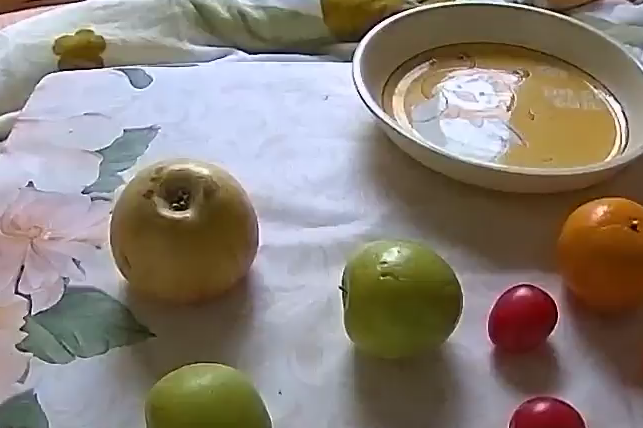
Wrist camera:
### width of the green apple located at (401, 291)?
5.1 cm.

### Looking at this photo, is the orange fruit located at (612, 251) or the bowl farther from where the picture was taken?
The bowl.

### Work out how far the green apple located at (401, 291) is from the camera's viewpoint.
30.6 cm.

### Estimate the true distance between the green apple located at (401, 291) and the orange fruit located at (612, 251).
10.4 cm.

